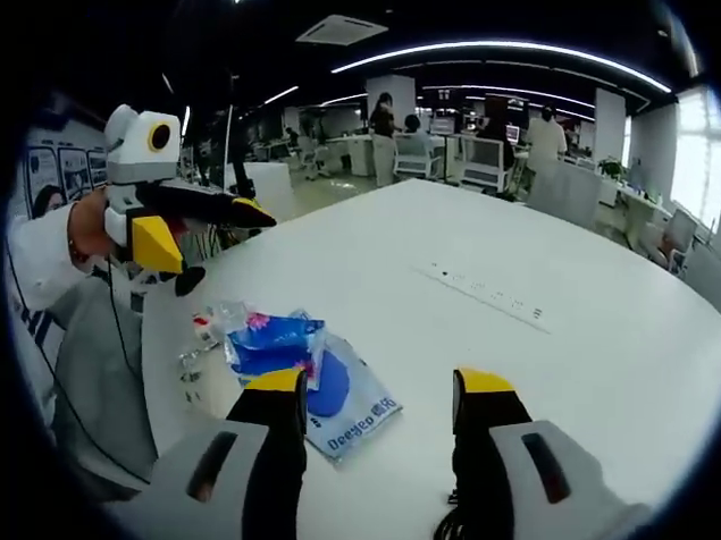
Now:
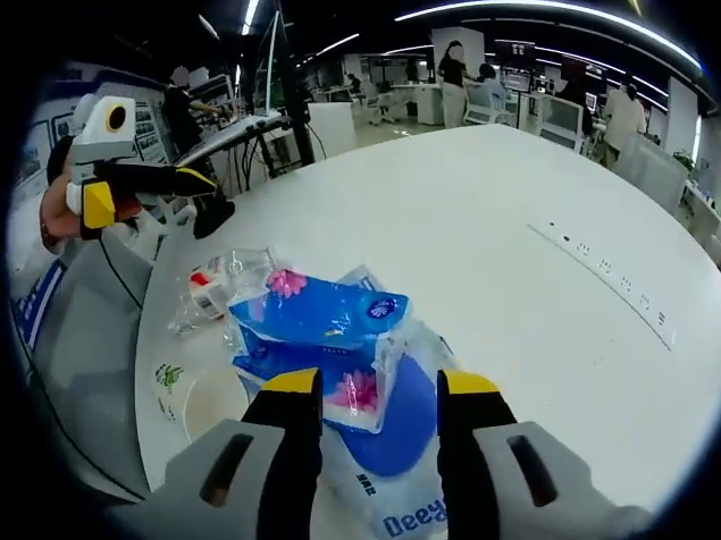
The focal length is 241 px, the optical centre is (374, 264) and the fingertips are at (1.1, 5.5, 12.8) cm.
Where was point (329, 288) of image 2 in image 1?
[283, 321]
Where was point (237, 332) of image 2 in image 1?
[232, 349]
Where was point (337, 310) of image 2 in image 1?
[289, 331]
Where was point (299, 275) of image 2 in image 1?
[264, 315]
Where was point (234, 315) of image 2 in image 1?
[231, 339]
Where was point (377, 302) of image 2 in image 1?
[309, 324]
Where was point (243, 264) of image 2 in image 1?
[228, 311]
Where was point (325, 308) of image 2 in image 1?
[281, 331]
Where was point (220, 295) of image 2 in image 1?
[216, 331]
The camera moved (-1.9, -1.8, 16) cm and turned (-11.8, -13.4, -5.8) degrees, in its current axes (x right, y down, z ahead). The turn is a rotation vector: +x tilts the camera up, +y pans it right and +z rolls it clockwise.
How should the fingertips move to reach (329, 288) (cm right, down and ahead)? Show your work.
Same point in image 1: (283, 321)
Lens distortion: too large to triangulate
Depth ~ 19.4 cm
Right of the camera = (x - centre x) * depth / focal length = (329 - 374) * 19.4 / 241 = -3.6 cm
Down from the camera = (y - centre y) * depth / focal length = (288 - 264) * 19.4 / 241 = 1.9 cm
Offset = (right, down, depth) - fingertips = (-3.6, 1.9, 19.4) - (1.1, 5.5, 12.8) = (-4.7, -3.6, 6.6) cm
Between the fingers? no
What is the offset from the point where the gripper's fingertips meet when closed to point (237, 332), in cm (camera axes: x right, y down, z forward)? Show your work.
Same point in image 1: (232, 349)
Lens distortion: too large to triangulate
Depth ~ 16.9 cm
Right of the camera ~ -11.2 cm
Down from the camera ~ 5.7 cm
Offset = (right, down, depth) - fingertips = (-11.2, 5.7, 16.9) - (1.1, 5.5, 12.8) = (-12.3, 0.2, 4.1) cm
Between the fingers? no
